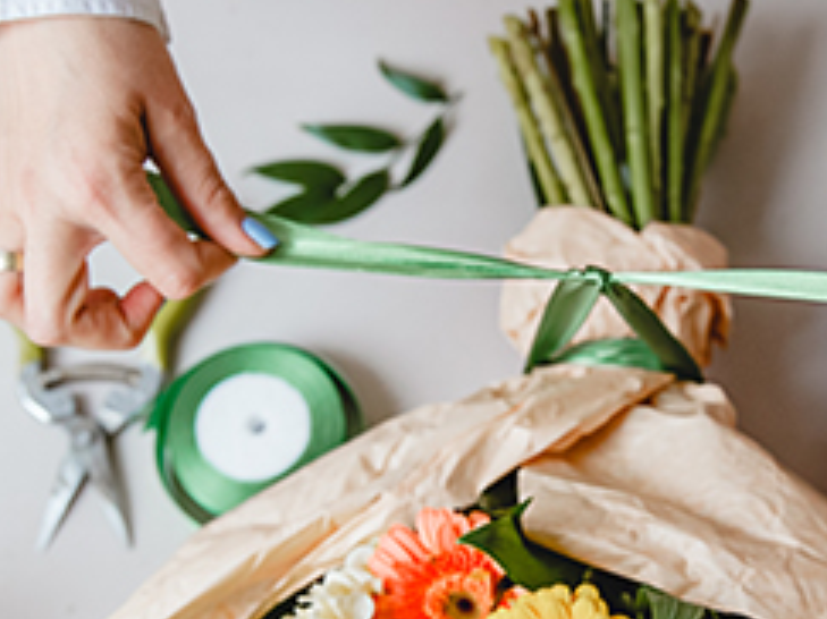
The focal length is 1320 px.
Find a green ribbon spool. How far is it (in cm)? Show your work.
Location: (246, 423)
Opposite edges: (158, 471), (342, 379)
Apparent size = √((342 - 158)² + (471 - 379)²) = 206 px
Physical size ≈ 8.7 cm
Distance from the camera = focal length × physical size / apparent size = 1320 × 8.7 / 206 = 55.7 cm
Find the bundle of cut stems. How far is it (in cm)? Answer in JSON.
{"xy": [621, 93], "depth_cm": 58.2}
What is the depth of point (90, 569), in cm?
56.5
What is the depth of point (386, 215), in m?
0.605
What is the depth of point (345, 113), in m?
0.618
